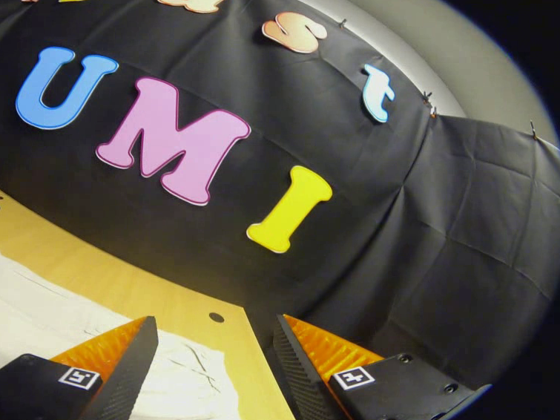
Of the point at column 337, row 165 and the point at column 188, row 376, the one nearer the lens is the point at column 188, row 376.
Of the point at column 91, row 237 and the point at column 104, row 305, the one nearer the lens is the point at column 104, row 305.
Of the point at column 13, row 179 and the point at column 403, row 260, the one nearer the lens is the point at column 13, row 179.
